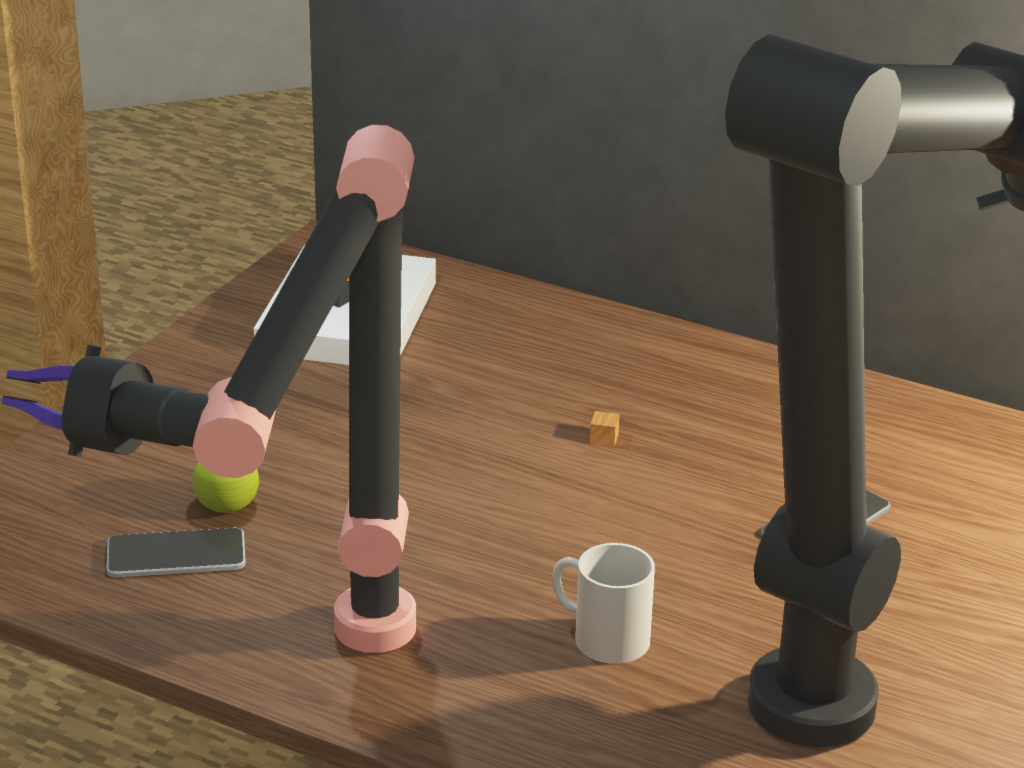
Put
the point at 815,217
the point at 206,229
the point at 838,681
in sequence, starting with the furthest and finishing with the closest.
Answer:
the point at 206,229 → the point at 838,681 → the point at 815,217

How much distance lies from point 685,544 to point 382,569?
1.328ft

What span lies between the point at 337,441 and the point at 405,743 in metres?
0.56

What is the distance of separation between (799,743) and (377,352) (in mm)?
577

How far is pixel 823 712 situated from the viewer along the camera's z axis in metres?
2.23

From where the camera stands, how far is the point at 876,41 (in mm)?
2689

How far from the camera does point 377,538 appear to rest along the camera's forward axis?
2.29 metres

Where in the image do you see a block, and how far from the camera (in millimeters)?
(604,429), 2697 millimeters

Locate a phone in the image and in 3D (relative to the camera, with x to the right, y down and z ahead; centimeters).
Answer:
[175,552], at (-37.6, 18.8, 249.3)

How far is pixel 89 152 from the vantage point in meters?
5.52

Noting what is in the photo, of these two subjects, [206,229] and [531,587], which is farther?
[206,229]

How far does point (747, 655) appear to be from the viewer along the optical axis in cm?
236.6

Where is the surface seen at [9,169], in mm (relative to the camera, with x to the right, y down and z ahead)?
(-817, -349, 3624)

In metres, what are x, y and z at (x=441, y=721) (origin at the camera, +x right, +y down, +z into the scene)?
(-0.072, 0.343, 2.266)

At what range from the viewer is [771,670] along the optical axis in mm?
2290

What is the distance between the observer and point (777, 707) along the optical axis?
2.24 m

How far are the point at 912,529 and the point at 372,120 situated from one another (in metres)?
1.00

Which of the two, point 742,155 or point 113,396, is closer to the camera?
point 113,396

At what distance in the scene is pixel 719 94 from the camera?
2.83 meters
